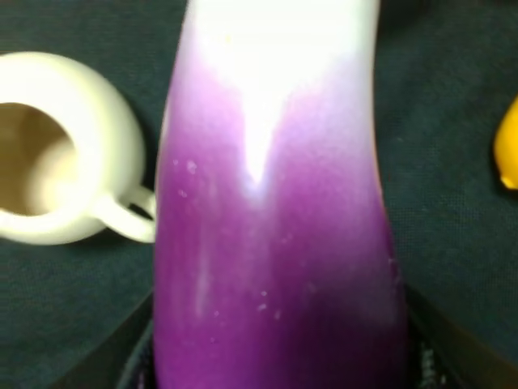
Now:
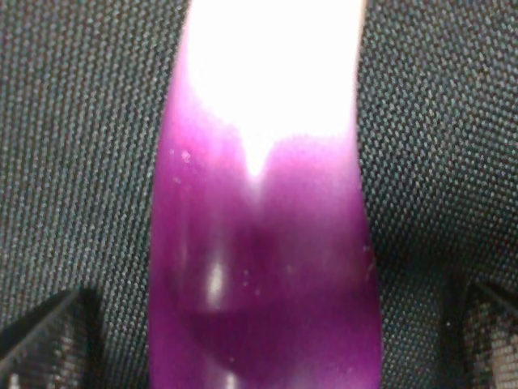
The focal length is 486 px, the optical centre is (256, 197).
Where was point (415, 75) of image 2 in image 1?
out of view
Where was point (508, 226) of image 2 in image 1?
out of view
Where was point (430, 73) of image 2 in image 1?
out of view
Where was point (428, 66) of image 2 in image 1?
out of view
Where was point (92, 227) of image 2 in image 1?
out of view
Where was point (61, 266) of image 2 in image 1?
out of view
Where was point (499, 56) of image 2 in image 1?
out of view
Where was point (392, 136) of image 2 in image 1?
out of view
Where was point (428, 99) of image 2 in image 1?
out of view
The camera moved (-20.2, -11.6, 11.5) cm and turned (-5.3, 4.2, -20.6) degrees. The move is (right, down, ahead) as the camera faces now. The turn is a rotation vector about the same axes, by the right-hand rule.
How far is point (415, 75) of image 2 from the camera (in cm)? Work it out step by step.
In image 1: out of view, so can't triangulate
Estimated depth ≈ 11.3 cm
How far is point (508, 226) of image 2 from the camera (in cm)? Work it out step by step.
In image 1: out of view, so can't triangulate
Estimated depth ≈ 12.7 cm
